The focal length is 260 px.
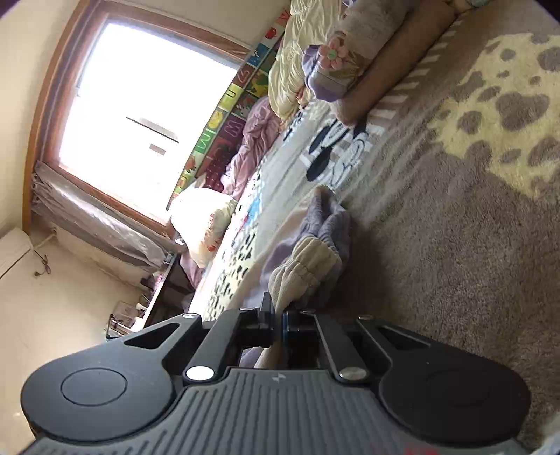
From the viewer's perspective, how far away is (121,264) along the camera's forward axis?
82.35 inches

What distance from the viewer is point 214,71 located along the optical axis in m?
1.528

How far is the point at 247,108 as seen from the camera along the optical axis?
61.38 inches

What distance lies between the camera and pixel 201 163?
1.705 metres

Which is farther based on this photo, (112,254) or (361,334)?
(112,254)

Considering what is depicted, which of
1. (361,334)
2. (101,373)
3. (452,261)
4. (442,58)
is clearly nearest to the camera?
(101,373)

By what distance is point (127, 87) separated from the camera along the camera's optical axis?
4.941 ft

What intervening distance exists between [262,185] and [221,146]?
3.259 feet

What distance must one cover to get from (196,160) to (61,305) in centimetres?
166.8

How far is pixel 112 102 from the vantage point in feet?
5.057

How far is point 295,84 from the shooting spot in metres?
0.852

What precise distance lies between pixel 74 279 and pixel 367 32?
8.619 feet

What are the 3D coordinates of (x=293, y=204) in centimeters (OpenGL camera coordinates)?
(2.7, 5.1, -41.7)

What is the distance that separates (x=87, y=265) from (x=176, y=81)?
6.161 feet

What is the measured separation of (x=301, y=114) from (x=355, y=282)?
0.813 metres

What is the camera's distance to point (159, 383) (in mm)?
49

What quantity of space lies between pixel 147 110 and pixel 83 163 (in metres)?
0.783

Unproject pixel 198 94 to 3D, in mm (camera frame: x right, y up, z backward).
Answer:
(-555, 1008, -1597)

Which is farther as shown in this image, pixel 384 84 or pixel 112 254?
pixel 112 254

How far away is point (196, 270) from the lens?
1414 millimetres

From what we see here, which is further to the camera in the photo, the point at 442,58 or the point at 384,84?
the point at 384,84

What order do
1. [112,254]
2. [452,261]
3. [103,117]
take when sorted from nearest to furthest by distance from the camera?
1. [452,261]
2. [103,117]
3. [112,254]

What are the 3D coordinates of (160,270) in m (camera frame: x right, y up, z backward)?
(-0.929, -0.271, -1.923)
